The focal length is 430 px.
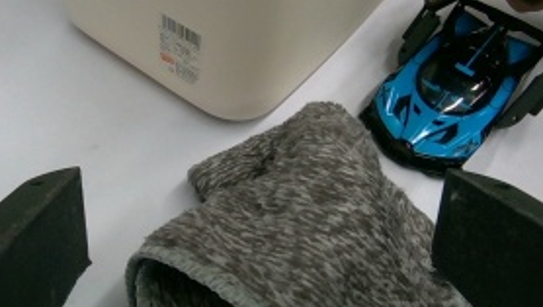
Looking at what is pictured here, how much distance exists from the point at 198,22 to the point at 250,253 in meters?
0.119

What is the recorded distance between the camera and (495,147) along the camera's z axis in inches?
11.29

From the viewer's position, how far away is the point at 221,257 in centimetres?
12.4

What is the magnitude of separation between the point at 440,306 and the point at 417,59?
18.7 cm

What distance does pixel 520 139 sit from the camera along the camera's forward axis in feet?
0.970

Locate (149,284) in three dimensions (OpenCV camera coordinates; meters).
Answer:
(-0.040, 0.043, 0.134)

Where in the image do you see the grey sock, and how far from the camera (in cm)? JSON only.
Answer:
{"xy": [307, 257], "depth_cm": 12.4}

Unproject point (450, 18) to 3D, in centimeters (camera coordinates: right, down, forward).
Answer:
(12.2, -9.3, 31.0)

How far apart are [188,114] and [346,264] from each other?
0.160m

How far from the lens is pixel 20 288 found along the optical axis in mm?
66

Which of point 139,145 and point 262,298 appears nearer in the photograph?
point 262,298

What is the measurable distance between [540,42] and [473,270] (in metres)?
0.283

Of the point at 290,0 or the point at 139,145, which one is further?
the point at 139,145

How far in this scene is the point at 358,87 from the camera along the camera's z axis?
11.75 inches

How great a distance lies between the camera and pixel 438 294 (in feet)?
0.478

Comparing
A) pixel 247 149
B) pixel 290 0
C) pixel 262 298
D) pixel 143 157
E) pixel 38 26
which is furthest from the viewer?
pixel 38 26

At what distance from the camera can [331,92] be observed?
29.0cm

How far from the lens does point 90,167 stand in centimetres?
22.2
